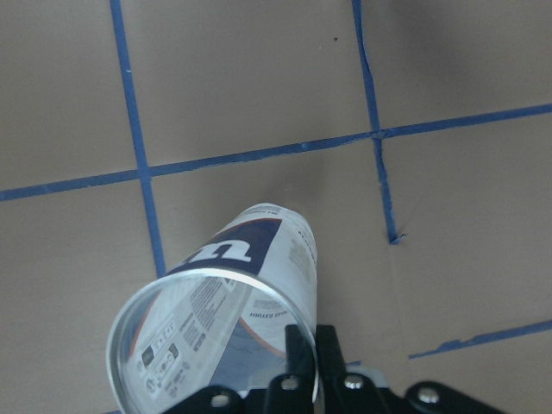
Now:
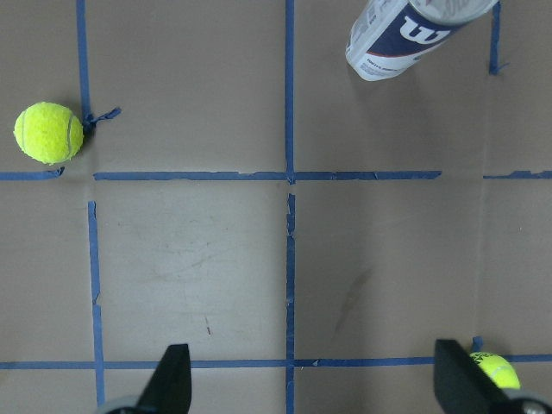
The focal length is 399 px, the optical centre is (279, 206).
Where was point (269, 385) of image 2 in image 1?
out of view
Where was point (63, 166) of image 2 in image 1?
out of view
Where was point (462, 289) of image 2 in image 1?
out of view
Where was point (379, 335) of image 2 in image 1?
out of view
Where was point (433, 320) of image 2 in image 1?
out of view
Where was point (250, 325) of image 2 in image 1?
out of view
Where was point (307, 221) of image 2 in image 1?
out of view
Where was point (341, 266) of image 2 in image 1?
out of view
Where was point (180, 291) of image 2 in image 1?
out of view
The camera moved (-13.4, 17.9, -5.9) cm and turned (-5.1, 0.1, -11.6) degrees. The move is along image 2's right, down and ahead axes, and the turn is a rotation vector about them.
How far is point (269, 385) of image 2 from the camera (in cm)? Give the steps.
In image 1: out of view, so can't triangulate
Depth ≈ 51.5 cm
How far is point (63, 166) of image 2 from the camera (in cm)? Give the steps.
In image 1: out of view, so can't triangulate
Depth ≈ 47.4 cm
